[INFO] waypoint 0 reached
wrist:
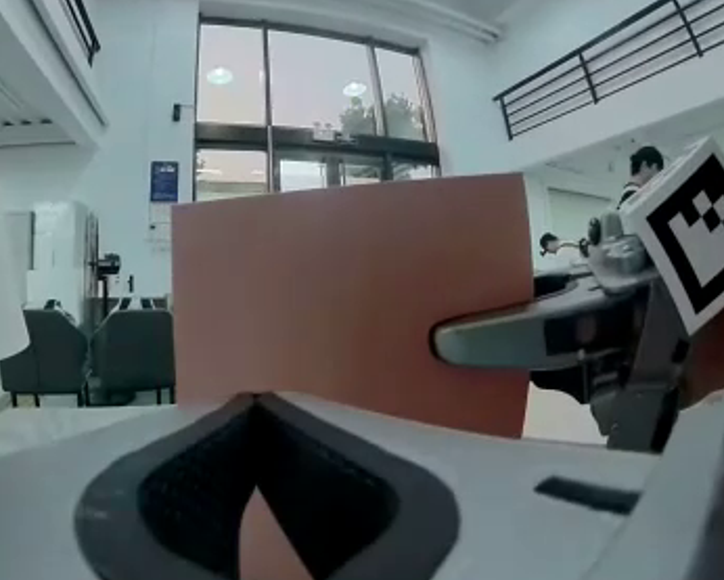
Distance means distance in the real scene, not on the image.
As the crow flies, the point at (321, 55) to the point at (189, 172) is 2.8 meters.
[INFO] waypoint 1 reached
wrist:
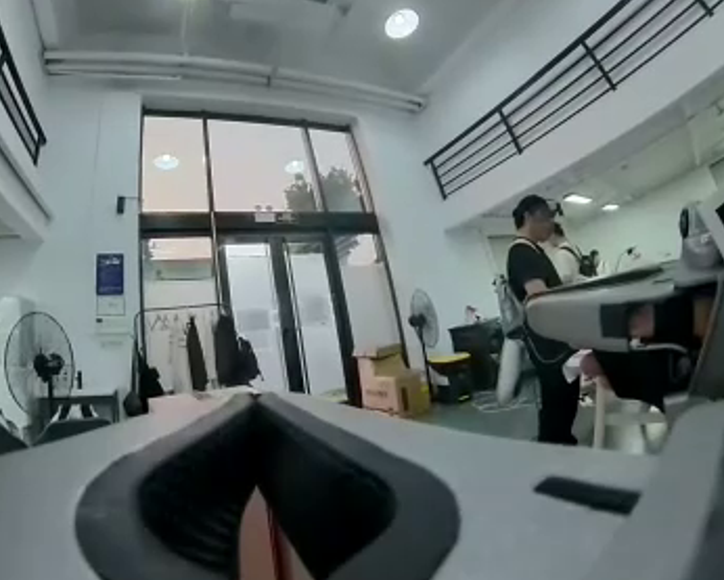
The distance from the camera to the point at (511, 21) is 4.2 meters.
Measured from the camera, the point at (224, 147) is 4.0 meters away.
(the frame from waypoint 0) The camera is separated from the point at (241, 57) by 3.3 meters.
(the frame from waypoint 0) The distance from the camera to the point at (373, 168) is 4.4 meters.
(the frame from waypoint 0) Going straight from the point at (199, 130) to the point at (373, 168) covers 2.4 meters.
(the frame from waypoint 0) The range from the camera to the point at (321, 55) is 3.9 meters.
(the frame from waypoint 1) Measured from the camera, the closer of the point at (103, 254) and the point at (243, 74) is the point at (103, 254).
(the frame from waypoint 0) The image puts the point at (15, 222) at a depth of 1.7 meters.
